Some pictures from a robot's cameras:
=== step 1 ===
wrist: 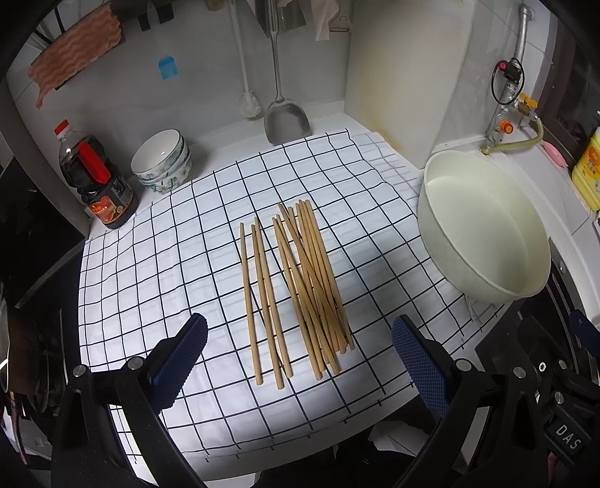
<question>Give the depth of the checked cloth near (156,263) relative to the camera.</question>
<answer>13.0 inches or so.</answer>
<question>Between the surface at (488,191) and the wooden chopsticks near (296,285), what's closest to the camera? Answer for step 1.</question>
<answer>Looks like the wooden chopsticks near (296,285).</answer>
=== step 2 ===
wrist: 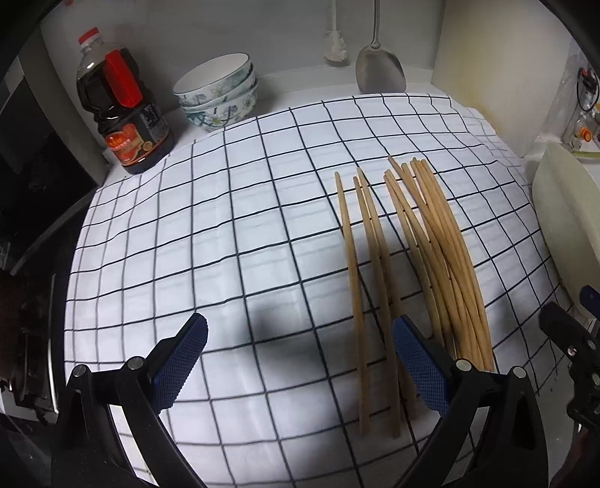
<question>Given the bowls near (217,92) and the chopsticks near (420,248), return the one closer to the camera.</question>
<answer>The chopsticks are closer.</answer>
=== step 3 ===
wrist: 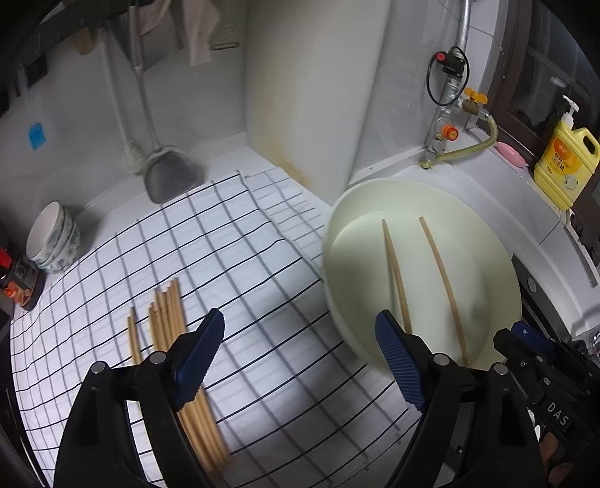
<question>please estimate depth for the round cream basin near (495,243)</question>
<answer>It's roughly 10.2 inches from the lens.</answer>
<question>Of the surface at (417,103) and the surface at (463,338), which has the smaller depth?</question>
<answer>That would be the surface at (463,338).</answer>
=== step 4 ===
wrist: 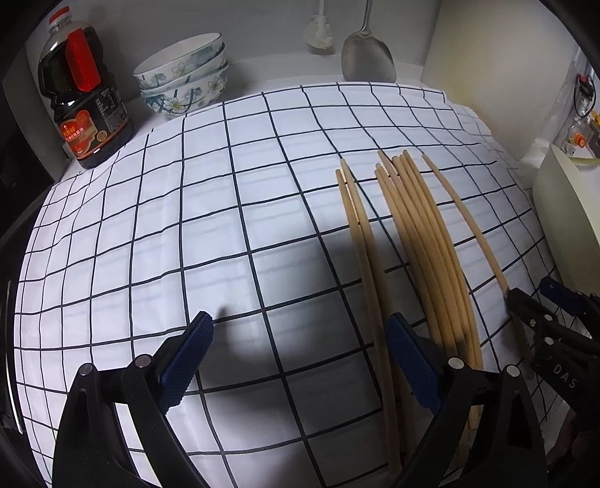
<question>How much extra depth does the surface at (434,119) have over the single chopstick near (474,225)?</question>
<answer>Depth difference is 3.2 inches.</answer>
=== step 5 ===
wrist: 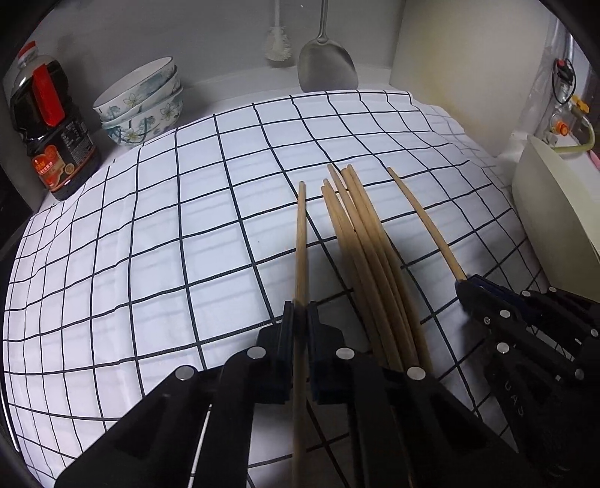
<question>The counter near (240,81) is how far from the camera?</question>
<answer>11.3 inches.</answer>
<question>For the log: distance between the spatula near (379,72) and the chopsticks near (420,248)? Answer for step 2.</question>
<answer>I'd say 11.3 inches.</answer>
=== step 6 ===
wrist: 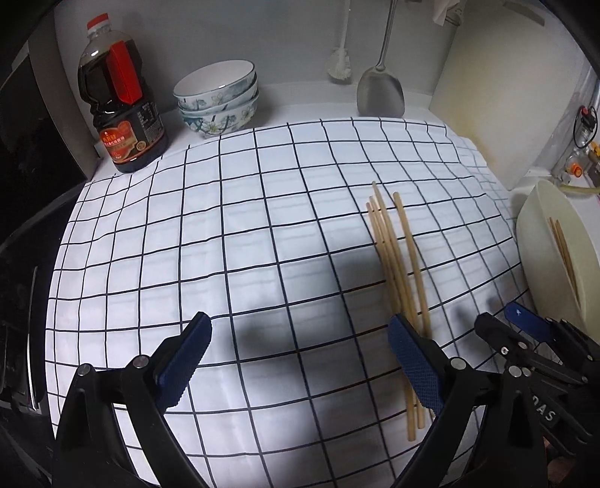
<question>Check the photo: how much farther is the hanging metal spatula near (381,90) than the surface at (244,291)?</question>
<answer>My estimate is 3.7 inches.</answer>
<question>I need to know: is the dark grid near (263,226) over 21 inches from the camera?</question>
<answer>No.</answer>
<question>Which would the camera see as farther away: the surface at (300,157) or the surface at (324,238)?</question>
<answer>Farther: the surface at (300,157)</answer>
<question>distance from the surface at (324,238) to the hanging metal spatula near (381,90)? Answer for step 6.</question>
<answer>About 10.7 inches, straight-line.</answer>
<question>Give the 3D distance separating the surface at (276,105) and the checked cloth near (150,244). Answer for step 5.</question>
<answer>They're about 8.1 inches apart.</answer>
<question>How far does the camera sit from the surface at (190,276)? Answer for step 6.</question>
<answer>Roughly 7.6 inches.</answer>
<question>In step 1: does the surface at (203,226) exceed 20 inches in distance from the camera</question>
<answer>No.</answer>
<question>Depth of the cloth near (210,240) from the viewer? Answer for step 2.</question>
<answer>8.2 inches.</answer>
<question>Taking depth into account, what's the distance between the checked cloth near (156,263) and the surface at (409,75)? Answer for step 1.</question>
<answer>Close to 22.2 inches.</answer>
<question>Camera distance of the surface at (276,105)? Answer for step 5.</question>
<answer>Roughly 9.1 inches.</answer>
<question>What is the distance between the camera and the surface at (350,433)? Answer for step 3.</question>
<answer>It's roughly 7.2 inches from the lens.</answer>
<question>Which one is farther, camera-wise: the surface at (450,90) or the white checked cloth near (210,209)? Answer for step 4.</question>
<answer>The surface at (450,90) is further away.</answer>
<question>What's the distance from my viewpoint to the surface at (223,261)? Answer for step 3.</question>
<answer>I'd estimate 11.7 inches.</answer>
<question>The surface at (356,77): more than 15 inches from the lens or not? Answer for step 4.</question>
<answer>No.</answer>
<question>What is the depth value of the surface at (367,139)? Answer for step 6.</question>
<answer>The surface at (367,139) sits about 11.5 inches away.</answer>
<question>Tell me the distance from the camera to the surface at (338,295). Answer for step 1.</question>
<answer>Its depth is about 11.6 inches.</answer>
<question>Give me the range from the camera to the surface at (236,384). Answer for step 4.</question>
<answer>Estimated at 4.2 inches.</answer>
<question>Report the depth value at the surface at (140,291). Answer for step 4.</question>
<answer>The depth is 5.1 inches.</answer>
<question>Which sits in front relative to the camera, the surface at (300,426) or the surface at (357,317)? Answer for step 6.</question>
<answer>The surface at (300,426) sits closer.</answer>
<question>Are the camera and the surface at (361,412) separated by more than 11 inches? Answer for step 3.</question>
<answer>No.</answer>
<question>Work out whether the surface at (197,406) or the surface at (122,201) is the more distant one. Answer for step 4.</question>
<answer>That would be the surface at (122,201).</answer>
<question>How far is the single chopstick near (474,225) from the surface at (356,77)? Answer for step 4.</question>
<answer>About 9.8 inches apart.</answer>
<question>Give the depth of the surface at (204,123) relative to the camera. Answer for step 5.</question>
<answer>8.4 inches or so.</answer>
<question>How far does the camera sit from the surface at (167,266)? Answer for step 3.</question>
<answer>That's 11.3 inches.</answer>
